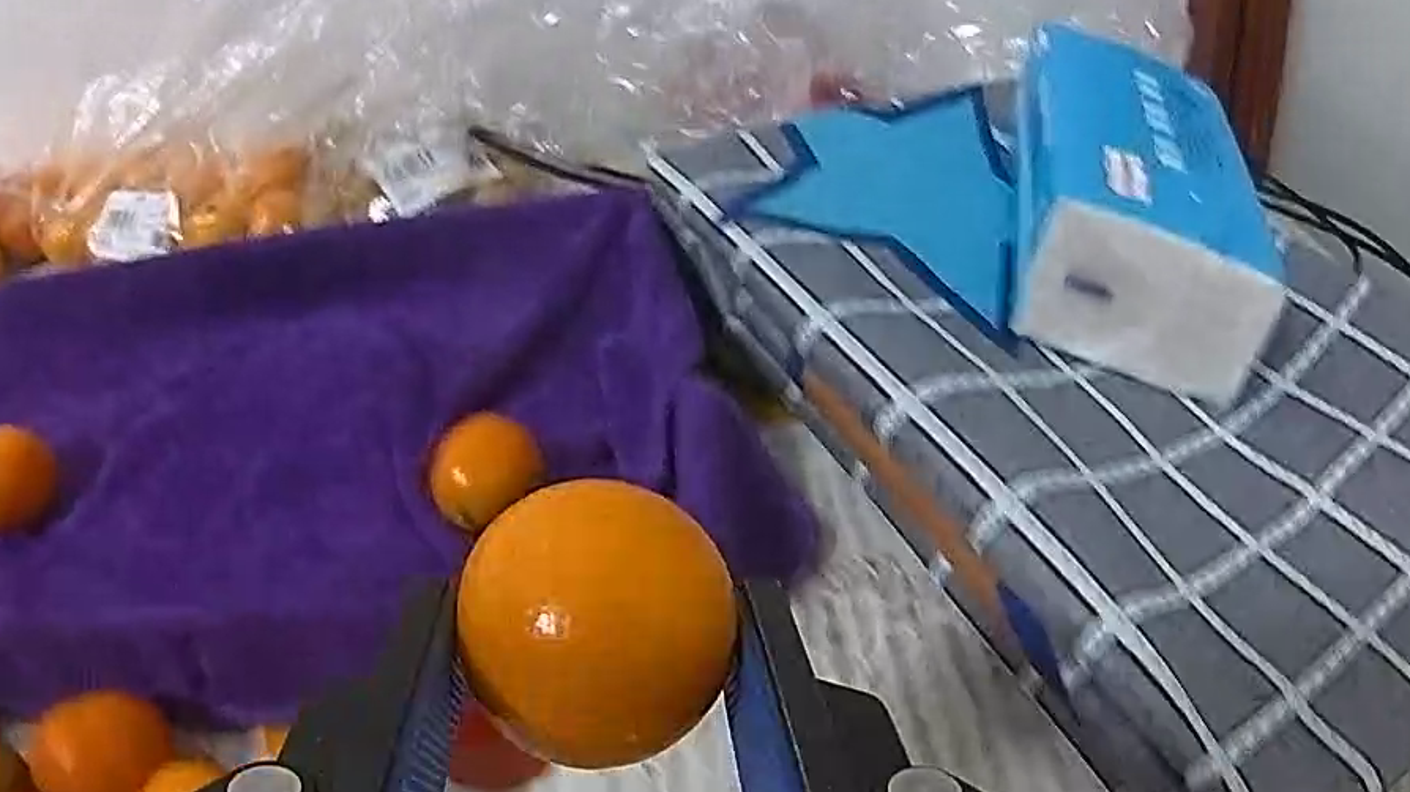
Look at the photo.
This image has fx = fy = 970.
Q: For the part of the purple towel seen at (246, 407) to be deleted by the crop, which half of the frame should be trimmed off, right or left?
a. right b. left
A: b
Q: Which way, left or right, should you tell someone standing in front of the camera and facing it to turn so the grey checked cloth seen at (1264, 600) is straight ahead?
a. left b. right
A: a
